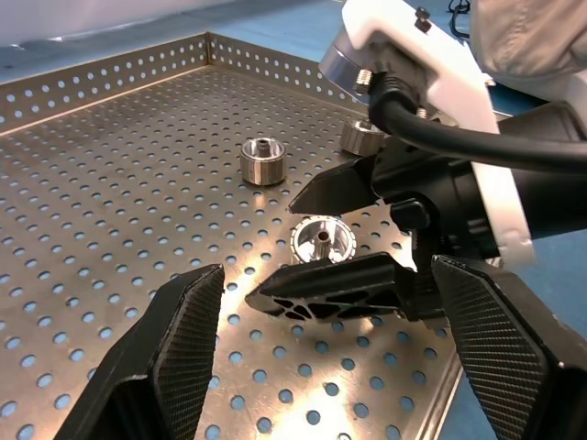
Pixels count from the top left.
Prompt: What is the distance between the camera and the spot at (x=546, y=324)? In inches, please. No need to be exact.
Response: 3

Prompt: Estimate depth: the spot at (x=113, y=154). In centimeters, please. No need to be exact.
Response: 29

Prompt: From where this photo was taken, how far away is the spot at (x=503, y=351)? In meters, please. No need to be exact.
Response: 0.07

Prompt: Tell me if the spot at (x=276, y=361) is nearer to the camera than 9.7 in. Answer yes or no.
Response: yes

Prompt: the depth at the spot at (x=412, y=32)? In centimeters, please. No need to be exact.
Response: 11

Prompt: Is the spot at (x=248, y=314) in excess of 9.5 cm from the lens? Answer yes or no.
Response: yes

